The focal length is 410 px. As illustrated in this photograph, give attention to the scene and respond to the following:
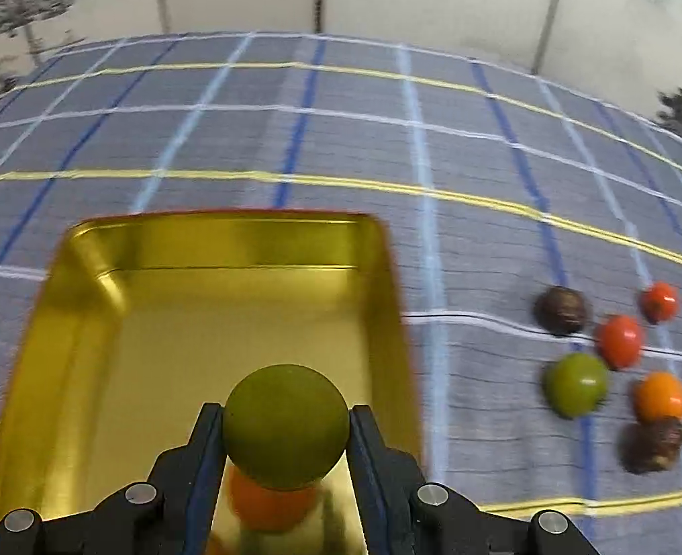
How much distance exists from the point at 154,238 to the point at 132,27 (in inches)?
43.28

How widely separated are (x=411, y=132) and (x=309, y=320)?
222 mm

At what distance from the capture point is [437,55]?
49.9 cm

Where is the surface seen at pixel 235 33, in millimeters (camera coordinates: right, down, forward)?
(-138, -354, 505)

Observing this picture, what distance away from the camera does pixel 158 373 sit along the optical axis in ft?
0.645

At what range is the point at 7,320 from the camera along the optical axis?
203 millimetres

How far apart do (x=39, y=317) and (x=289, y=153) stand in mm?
225

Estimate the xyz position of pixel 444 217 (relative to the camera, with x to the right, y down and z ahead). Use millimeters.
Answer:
(75, -44, 290)

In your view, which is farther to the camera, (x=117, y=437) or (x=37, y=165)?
(x=37, y=165)

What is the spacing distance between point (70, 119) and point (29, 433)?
1.158 feet

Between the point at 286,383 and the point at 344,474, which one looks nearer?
the point at 286,383

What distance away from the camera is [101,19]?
2.882 ft

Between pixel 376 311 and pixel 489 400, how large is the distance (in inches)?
3.15

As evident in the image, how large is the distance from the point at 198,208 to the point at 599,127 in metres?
0.503

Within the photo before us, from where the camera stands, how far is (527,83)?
0.488 metres

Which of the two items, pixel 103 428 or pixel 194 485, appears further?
pixel 103 428

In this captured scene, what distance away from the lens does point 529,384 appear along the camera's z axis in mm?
215

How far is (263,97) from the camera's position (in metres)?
0.379

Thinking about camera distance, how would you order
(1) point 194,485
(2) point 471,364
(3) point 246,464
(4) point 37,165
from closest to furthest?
(1) point 194,485, (3) point 246,464, (2) point 471,364, (4) point 37,165

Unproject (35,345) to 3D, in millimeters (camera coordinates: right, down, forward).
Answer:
(-145, 31, 156)

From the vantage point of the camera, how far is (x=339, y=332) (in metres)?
0.224

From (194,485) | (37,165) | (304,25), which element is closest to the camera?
(194,485)

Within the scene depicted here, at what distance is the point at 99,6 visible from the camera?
33.27 inches
